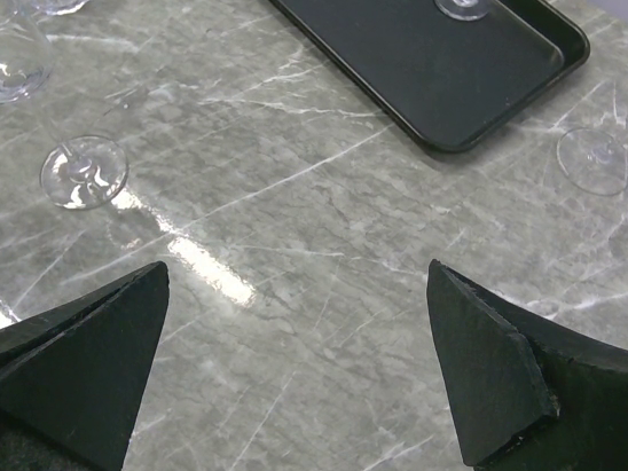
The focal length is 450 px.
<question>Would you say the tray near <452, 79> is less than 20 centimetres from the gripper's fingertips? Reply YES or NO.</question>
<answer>NO.</answer>
